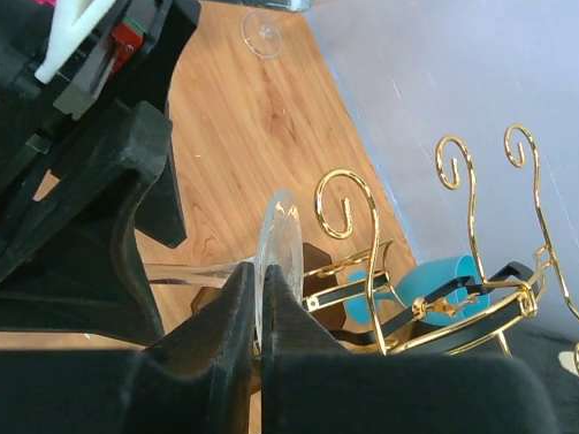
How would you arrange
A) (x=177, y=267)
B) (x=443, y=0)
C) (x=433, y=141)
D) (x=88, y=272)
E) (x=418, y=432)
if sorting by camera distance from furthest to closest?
1. (x=433, y=141)
2. (x=443, y=0)
3. (x=177, y=267)
4. (x=88, y=272)
5. (x=418, y=432)

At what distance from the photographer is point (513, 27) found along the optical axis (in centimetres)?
52.7

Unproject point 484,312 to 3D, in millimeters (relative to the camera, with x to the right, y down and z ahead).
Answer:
(127, 63, 294)

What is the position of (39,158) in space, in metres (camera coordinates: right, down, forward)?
(-0.077, -0.018, 0.135)

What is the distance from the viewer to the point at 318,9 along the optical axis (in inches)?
26.15

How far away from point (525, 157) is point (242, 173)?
0.368 m

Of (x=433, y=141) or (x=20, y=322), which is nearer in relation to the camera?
(x=20, y=322)

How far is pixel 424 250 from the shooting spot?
752 millimetres

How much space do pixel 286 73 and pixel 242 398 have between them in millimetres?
584

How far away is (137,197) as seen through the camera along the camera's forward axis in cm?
11.1

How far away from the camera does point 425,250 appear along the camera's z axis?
0.751 m

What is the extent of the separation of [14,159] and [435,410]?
13.6 cm

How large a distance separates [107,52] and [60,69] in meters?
0.020

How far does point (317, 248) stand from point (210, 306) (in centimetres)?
48.6

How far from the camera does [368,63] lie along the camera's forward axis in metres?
0.657

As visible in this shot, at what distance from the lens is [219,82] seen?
54.1 cm

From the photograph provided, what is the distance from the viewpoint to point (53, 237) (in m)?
0.137

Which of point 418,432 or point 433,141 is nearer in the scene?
point 418,432

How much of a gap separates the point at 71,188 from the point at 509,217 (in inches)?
25.28

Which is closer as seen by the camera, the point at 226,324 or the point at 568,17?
the point at 226,324

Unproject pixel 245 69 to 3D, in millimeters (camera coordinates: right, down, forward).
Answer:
(-56, -189, 574)

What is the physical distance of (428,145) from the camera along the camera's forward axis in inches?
26.01

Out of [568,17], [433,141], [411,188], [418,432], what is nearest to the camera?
[418,432]
